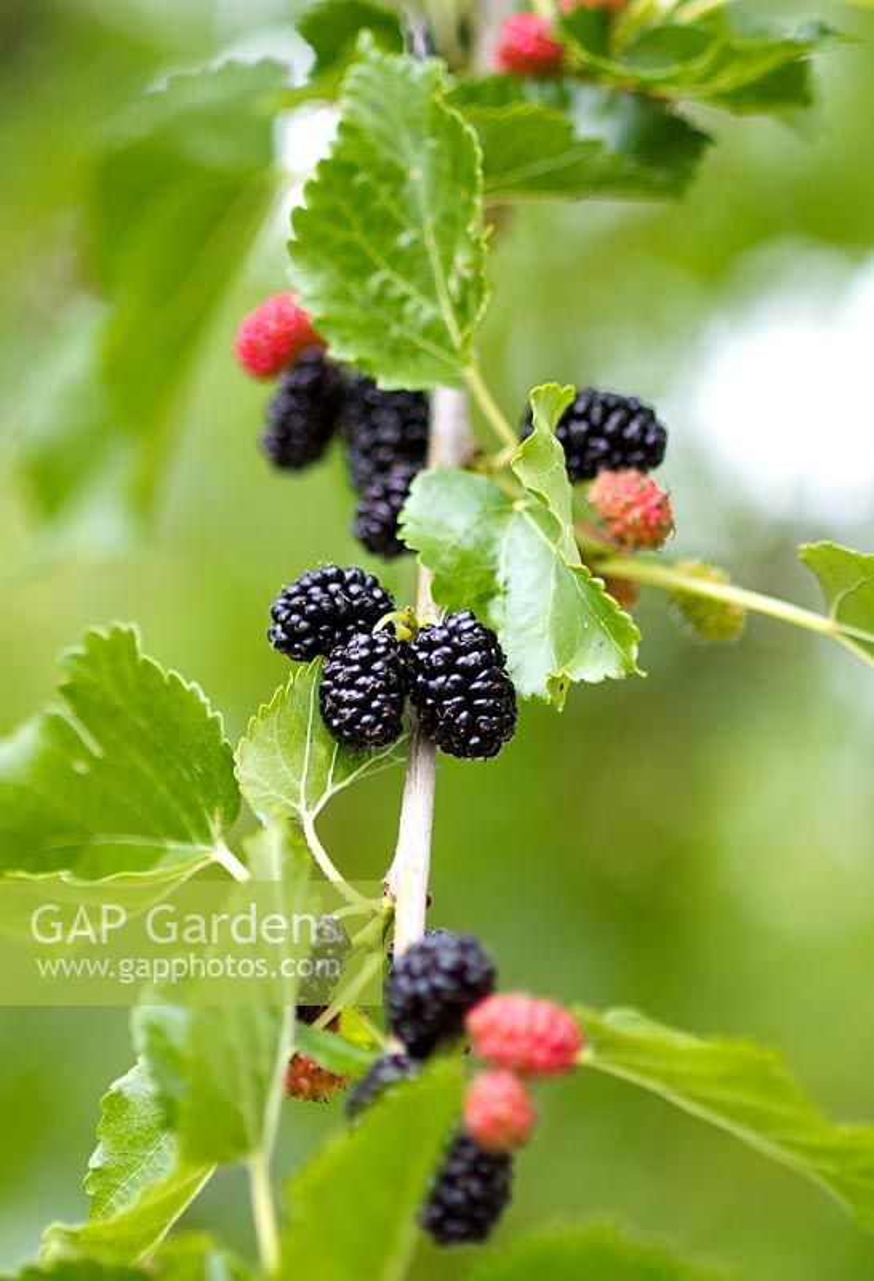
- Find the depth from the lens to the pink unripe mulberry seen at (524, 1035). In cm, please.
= 30.6
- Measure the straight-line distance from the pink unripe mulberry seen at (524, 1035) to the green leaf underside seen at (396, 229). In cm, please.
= 16.3
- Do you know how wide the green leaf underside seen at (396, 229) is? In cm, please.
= 3.3
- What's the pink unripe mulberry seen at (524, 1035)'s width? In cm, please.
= 1.1
